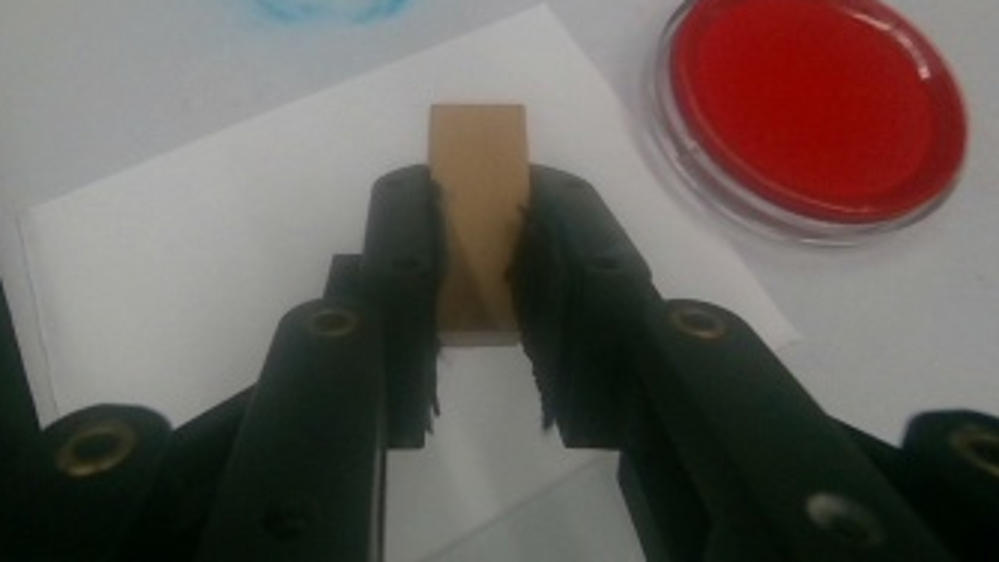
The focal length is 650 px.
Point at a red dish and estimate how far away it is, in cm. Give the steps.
Location: (818, 97)
Edge pixels: (671, 104), (964, 104)
Span in pixels = 964 - 671 = 293 px
True span ~ 7.7 cm
Depth = focal length * true span / span in pixels = 650 * 7.7 / 293 = 17.1 cm
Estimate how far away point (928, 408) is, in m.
0.15
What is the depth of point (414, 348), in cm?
8.0
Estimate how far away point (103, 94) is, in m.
0.17
